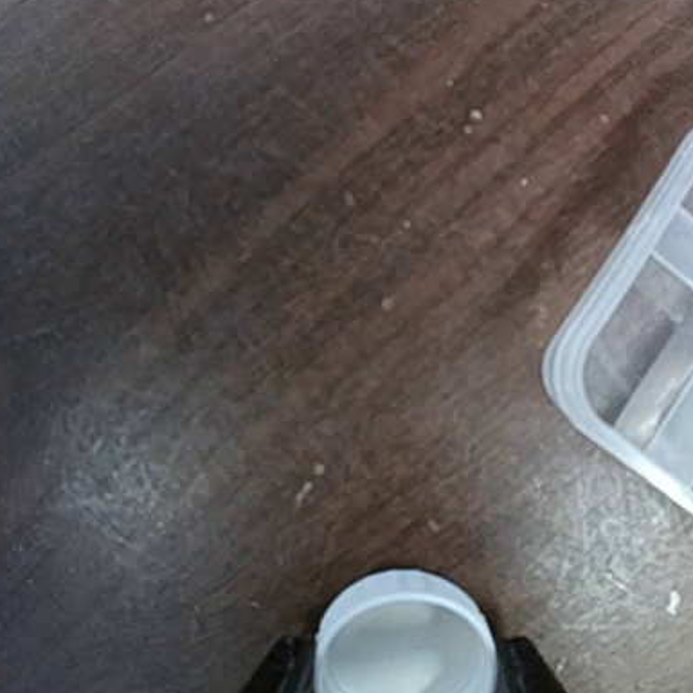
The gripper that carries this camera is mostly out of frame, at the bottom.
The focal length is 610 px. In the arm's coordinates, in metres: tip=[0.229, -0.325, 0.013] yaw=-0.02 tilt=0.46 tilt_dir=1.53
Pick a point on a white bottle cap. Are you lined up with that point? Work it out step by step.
White bottle cap: at (407, 654)
Going straight down, the gripper lands at: (404, 666)
Offset right in the picture ≈ 0.001 m
Offset up in the picture ≈ 0.004 m
Picture right, in the arm's axes = (cos(yaw), sin(yaw)) = (cos(-0.02), sin(-0.02)) = (1.000, -0.020)
Picture up, in the arm's axes = (-sin(yaw), cos(yaw)) = (0.020, 1.000)
Move = offset right × picture right + offset up × picture up = 0.001 × (1.000, -0.020) + 0.004 × (0.020, 1.000) = (0.001, 0.004) m
New position = tip + move = (0.229, -0.325) + (0.001, 0.004) = (0.230, -0.321) m
Length of the move = √(0.001² + 0.004²) = 0.004 m
Lined up (within 0.02 m)? 0.004 < 0.02, so yes
